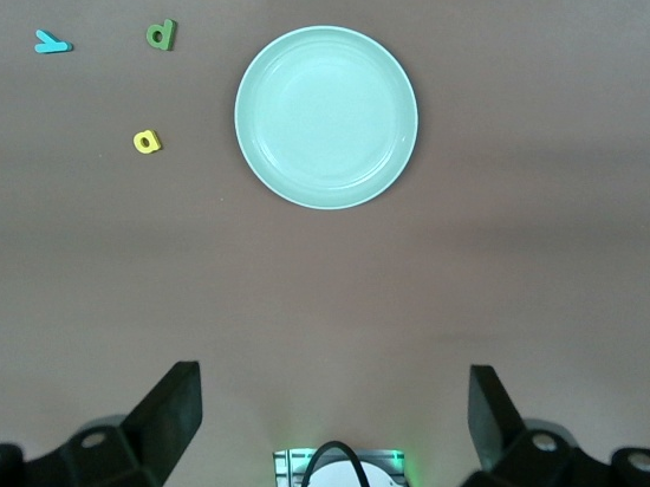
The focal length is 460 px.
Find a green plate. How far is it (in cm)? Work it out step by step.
Position in the image: (327, 118)
Opposite edges: (235, 117), (417, 117)
Size in the image = 417 - 235 = 182 px
Physical size ~ 19.8 cm
Distance = focal length * physical size / size in the image = 460 * 19.8 / 182 = 50.0 cm
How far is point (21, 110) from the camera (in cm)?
51.4
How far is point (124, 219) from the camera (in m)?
0.560
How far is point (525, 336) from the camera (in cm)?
62.2
